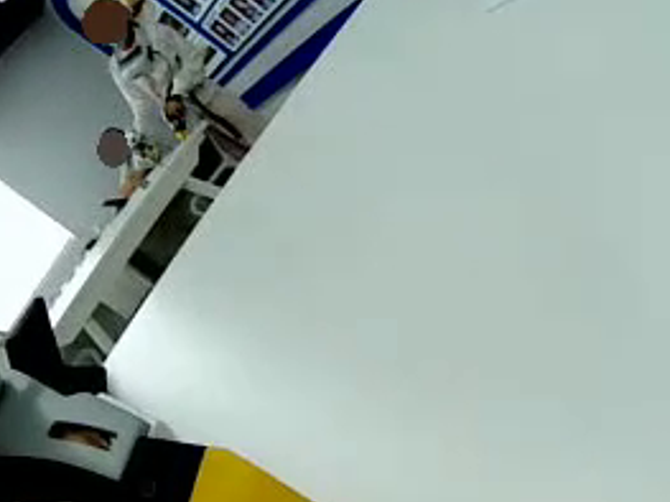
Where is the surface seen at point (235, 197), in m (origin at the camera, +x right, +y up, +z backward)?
(-0.116, 0.064, -0.629)

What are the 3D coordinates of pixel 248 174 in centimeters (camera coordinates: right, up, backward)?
(-10.5, 9.5, -65.7)

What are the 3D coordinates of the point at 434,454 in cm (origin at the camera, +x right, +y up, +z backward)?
(3.2, -6.1, -15.4)

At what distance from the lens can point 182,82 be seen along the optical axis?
7.184 feet

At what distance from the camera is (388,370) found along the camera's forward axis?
0.200 metres

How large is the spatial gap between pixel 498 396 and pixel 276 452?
109 mm

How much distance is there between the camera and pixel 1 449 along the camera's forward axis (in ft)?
0.440

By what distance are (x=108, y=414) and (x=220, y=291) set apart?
0.948ft

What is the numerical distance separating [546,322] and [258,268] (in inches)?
10.68

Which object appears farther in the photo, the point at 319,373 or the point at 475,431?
the point at 319,373

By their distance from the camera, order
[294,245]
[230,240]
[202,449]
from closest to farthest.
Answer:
1. [202,449]
2. [294,245]
3. [230,240]

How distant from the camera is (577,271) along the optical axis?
0.159m

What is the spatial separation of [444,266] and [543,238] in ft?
0.157

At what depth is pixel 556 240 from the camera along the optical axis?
175 millimetres

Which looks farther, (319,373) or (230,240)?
(230,240)

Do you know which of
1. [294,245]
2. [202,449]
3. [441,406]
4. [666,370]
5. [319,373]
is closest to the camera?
[666,370]

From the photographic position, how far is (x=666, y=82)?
0.573 ft

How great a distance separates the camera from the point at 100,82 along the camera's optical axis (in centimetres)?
408.1

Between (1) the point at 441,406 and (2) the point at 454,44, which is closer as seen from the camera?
(1) the point at 441,406

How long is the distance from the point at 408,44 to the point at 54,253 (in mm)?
4015

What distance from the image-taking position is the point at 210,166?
84.88 inches

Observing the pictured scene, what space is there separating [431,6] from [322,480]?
47.6cm

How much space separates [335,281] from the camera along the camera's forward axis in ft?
0.935
